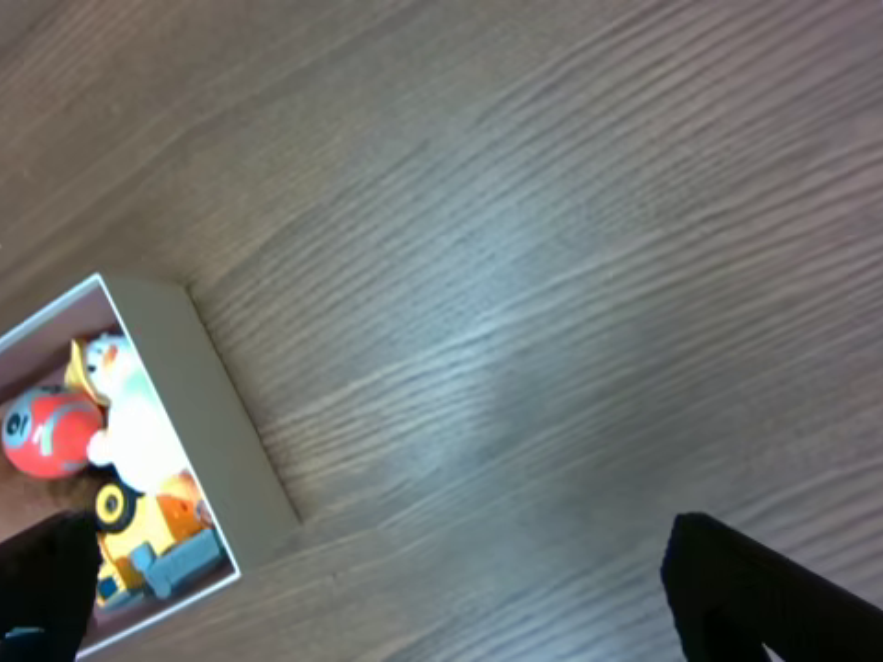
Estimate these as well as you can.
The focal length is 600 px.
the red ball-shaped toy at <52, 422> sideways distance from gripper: left 8 in
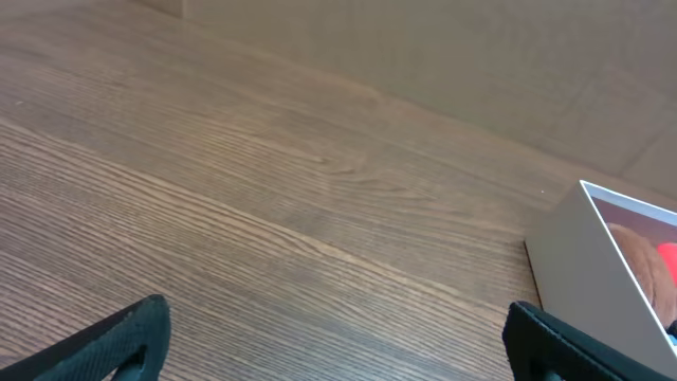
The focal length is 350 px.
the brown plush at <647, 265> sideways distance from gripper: right 10 in
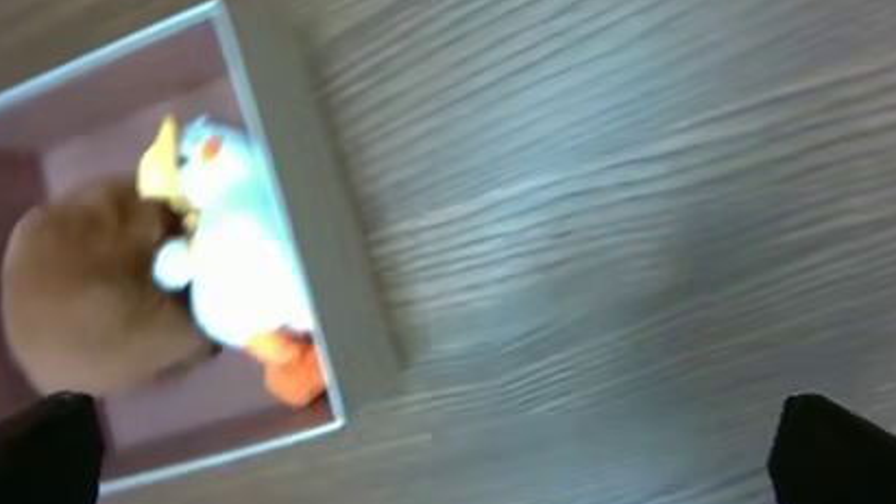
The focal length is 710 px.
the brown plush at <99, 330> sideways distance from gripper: left 6 in
